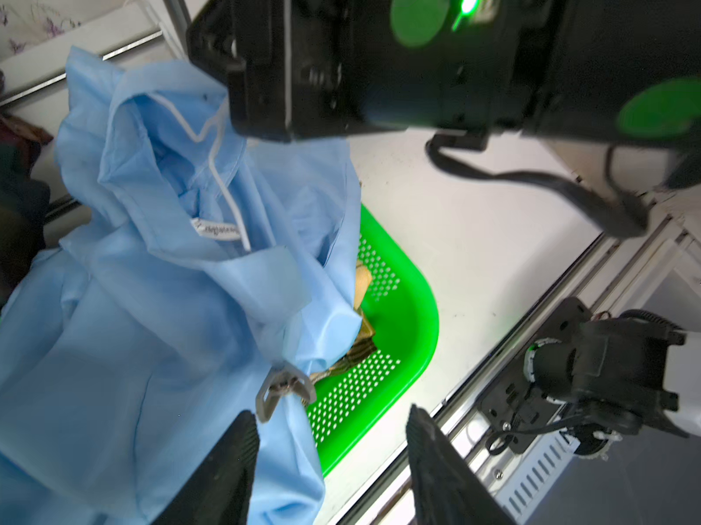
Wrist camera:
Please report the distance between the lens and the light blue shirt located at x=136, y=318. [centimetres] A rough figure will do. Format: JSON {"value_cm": 19}
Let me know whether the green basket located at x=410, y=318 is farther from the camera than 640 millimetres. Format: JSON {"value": false}
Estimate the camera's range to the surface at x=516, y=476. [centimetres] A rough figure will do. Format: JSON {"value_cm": 35}
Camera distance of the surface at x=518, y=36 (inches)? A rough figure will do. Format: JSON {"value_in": 3}
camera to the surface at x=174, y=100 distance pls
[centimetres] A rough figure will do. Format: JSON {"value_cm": 19}
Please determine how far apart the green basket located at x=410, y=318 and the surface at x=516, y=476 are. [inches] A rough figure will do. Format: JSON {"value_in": 9}
